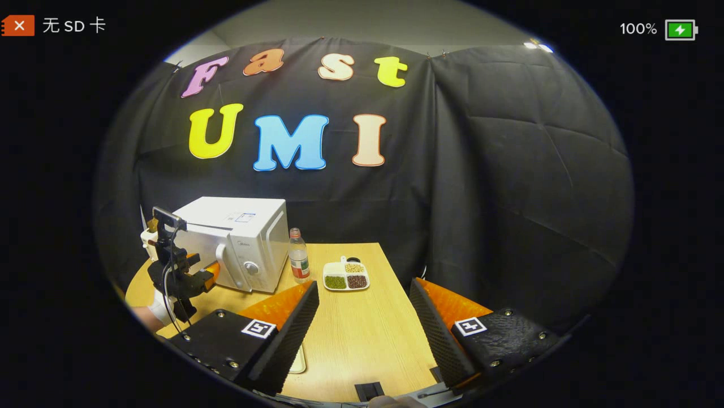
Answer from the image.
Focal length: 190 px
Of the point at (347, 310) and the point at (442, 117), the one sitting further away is the point at (442, 117).
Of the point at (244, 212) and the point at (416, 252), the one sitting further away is the point at (416, 252).
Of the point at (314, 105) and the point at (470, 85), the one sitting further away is the point at (314, 105).
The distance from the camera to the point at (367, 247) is 805 mm.
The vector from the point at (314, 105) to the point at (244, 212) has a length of 611 mm.
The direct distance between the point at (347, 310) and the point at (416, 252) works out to 634 mm.
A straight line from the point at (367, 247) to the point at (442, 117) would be 778 mm long.
